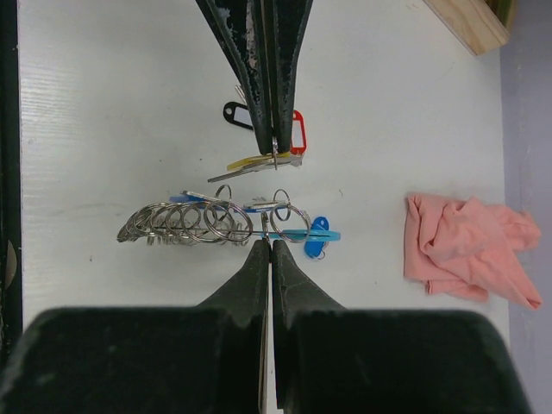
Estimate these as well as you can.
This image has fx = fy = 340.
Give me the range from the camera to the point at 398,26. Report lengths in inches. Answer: 18.0 in.
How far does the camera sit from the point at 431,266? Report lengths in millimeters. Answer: 449 mm.
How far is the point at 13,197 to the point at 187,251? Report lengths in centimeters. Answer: 13.4 cm.
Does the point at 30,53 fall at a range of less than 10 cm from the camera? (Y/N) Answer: N.
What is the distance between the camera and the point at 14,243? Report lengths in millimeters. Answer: 239 mm.
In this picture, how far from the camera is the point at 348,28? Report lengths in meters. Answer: 0.409 m.
